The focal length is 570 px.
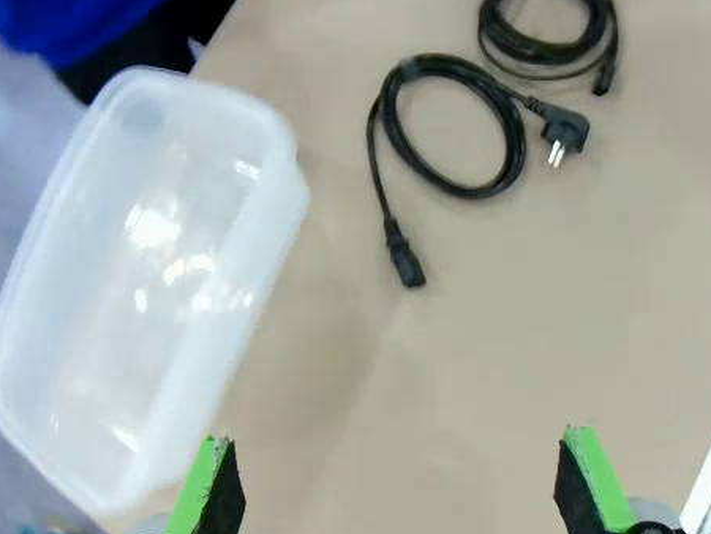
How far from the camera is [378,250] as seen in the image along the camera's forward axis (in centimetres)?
47.9

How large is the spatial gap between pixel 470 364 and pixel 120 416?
1.072 ft

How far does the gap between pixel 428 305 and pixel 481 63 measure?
0.753 ft

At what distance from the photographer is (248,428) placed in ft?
1.559

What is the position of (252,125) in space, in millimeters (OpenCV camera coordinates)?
(-81, -109, 430)

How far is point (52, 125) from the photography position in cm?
195.0

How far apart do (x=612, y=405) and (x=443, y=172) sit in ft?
0.775

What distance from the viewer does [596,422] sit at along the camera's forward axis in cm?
39.7

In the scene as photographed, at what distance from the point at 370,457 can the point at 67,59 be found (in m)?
0.711

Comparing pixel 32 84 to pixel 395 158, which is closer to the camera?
pixel 395 158

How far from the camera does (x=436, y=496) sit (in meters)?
0.418

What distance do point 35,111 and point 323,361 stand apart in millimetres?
2124

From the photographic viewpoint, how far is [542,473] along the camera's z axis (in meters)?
0.399

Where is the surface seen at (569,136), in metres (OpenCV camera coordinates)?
(0.169, -0.106, 0.426)

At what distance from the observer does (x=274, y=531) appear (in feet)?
1.470

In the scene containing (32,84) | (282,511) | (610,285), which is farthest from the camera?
(32,84)

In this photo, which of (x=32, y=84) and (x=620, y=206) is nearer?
(x=620, y=206)

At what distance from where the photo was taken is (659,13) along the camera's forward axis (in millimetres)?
461

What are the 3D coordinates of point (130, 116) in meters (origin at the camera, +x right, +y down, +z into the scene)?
(-0.206, -0.138, 0.485)

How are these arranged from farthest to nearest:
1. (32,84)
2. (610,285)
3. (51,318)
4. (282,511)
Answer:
(32,84) → (51,318) → (282,511) → (610,285)

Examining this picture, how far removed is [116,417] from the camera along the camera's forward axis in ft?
1.645

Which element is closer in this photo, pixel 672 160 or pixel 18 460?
pixel 672 160

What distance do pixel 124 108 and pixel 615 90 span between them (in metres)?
0.436
